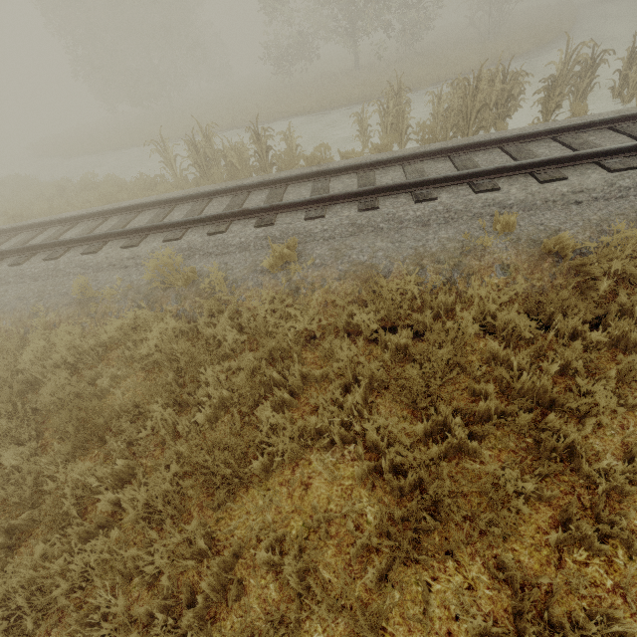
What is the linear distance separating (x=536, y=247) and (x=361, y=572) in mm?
4412

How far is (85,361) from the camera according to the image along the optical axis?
4.85 meters

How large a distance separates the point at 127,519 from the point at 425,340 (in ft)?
11.9

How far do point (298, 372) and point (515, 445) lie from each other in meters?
2.31

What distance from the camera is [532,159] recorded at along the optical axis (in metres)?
5.40

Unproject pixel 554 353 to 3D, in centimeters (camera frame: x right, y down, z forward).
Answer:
(260, 39, 351)

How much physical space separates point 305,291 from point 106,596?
12.4 feet

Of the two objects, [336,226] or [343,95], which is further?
[343,95]

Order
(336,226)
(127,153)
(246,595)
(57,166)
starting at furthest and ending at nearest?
(57,166) → (127,153) → (336,226) → (246,595)

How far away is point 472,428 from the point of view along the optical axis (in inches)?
118

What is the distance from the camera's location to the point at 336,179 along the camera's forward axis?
23.7 ft

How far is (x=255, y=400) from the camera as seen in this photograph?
12.6 ft

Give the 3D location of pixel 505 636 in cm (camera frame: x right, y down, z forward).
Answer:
(117, 200, 200)

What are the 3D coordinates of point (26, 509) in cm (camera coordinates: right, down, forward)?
(-307, 201, 335)

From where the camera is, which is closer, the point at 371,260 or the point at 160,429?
the point at 160,429

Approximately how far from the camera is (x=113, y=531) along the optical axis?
2568 mm

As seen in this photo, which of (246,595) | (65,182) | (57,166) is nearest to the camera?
(246,595)

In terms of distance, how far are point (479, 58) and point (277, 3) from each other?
40.3ft

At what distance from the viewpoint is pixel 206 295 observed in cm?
523

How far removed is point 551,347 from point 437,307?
135cm

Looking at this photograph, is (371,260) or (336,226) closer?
(371,260)

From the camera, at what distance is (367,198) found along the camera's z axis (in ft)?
19.6
